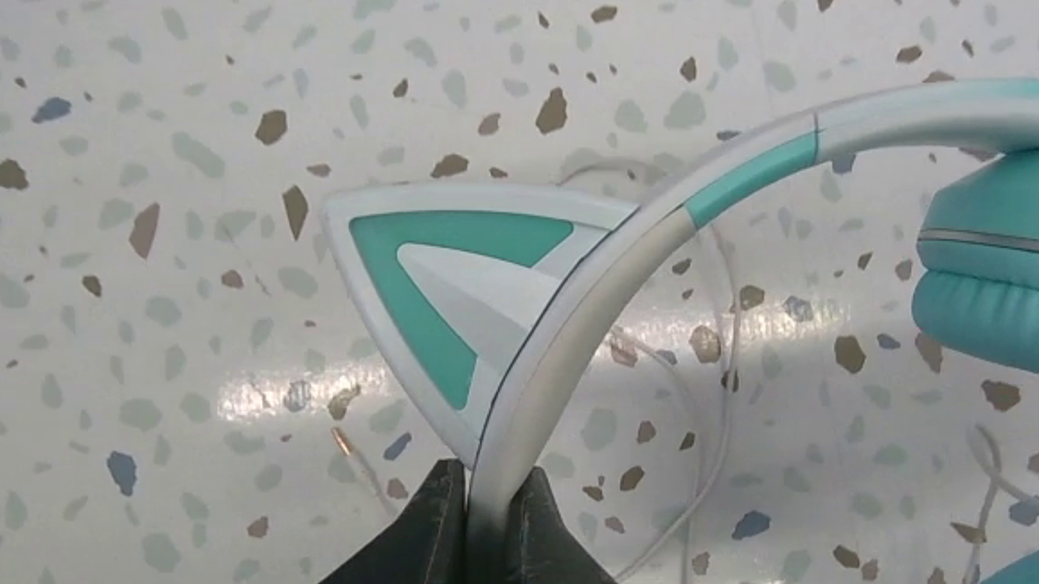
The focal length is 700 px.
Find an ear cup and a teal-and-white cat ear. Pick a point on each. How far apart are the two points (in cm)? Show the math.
Ear cup: pixel (1005, 293), depth: about 11.8 cm
Teal-and-white cat ear: pixel (453, 270), depth: about 12.5 cm
Offset in the image plane: about 9.4 cm
Depth offset = 12.5 - 11.8 = 0.7 cm
Distance = sqrt(offset in the image plane^2 + depth offset^2) = sqrt(9.4^2 + 0.7^2) = 9.4 cm
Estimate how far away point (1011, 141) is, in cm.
11.6
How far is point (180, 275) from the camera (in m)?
0.338
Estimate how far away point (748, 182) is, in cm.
11.9
